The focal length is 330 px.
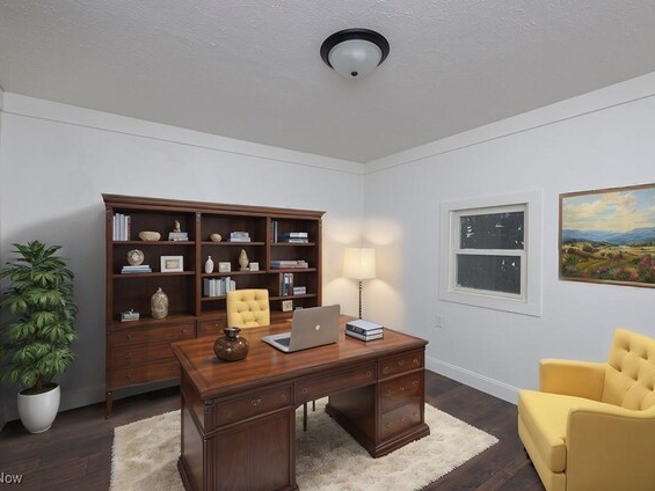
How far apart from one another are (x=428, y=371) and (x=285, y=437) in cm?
250

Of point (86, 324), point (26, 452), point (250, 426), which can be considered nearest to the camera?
point (250, 426)

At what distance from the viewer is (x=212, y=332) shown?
10.5 feet

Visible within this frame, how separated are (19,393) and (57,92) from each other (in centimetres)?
235

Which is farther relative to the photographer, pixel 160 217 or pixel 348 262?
pixel 348 262

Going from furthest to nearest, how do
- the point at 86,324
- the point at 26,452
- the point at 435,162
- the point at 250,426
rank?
1. the point at 435,162
2. the point at 86,324
3. the point at 26,452
4. the point at 250,426

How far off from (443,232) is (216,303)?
262 cm

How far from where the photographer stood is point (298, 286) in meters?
4.09

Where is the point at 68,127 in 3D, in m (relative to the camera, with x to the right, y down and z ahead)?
(-2.26, -1.03, 2.91)

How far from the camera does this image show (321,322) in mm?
2118

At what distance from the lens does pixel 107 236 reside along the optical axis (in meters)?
2.78

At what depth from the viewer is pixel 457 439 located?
2.42m

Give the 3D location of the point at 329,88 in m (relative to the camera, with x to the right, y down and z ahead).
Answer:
(0.02, -1.20, 2.54)

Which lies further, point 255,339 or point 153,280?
point 153,280

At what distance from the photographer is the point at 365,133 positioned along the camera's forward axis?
354 centimetres

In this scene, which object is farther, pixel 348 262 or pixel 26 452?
pixel 348 262

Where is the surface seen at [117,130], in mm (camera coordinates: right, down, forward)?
(-1961, -1079, 3118)

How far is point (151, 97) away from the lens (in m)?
2.73

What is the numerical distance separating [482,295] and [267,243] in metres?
2.30

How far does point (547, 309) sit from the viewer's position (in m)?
2.83

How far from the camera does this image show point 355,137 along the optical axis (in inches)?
144

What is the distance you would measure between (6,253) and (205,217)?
5.23 feet

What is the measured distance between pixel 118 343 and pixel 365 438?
2.13 meters
